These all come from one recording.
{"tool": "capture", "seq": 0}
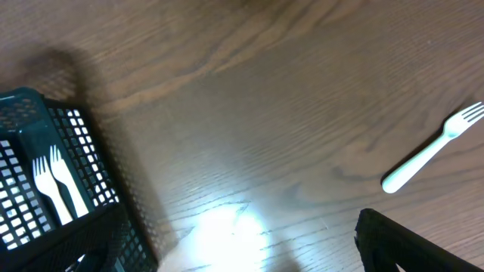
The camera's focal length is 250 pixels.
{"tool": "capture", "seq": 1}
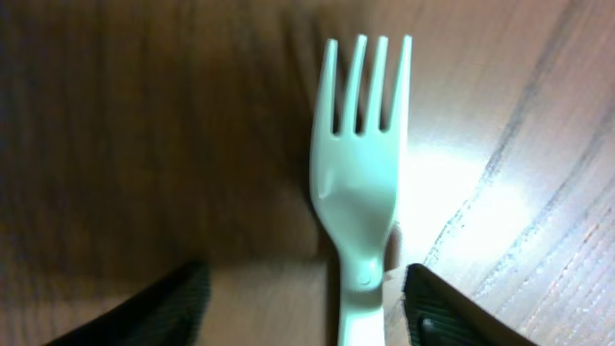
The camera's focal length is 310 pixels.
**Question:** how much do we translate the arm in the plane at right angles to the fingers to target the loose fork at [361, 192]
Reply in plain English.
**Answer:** Roughly 1.5 cm to the right and 3.1 cm up.

